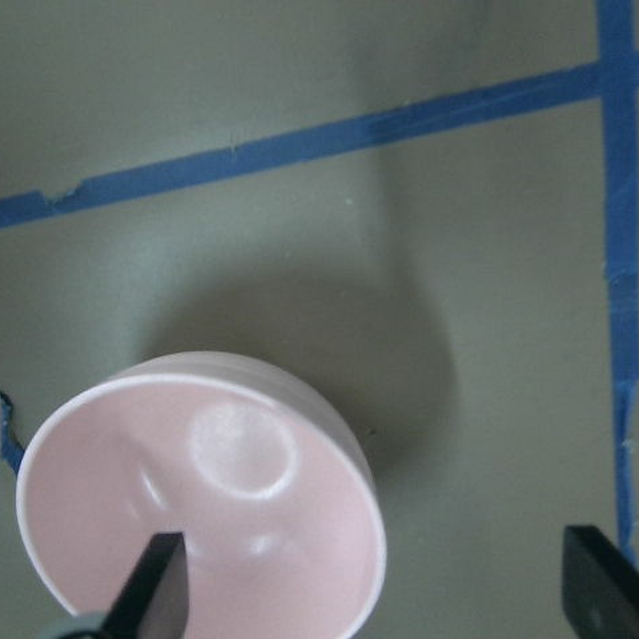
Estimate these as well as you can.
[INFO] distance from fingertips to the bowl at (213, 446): 10.4 cm
